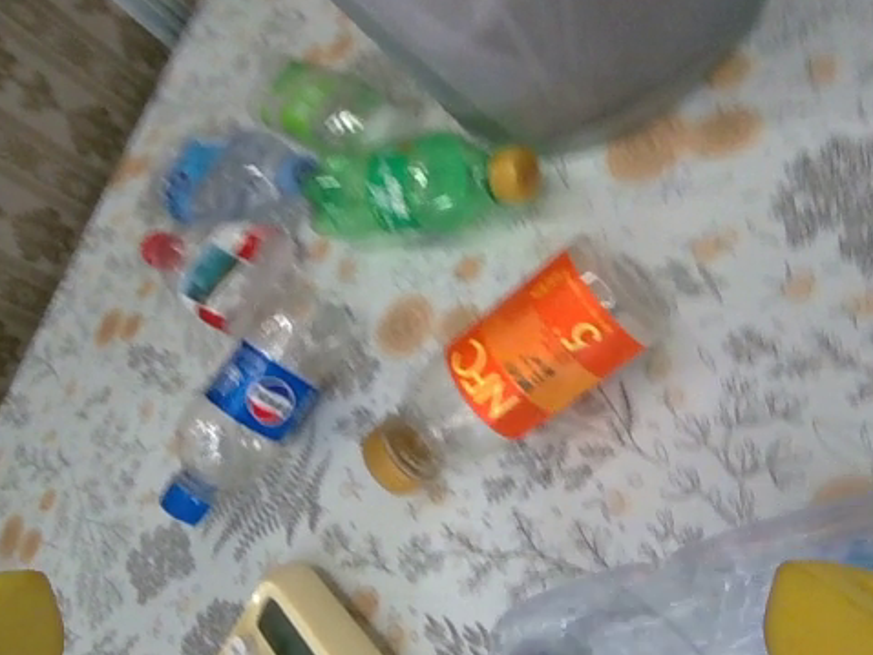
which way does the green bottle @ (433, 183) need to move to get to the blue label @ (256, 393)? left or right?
left
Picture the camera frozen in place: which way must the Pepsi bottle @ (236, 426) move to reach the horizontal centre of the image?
right
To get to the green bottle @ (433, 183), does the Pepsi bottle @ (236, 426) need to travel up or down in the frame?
up
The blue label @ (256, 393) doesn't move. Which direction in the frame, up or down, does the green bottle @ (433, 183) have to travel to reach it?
down
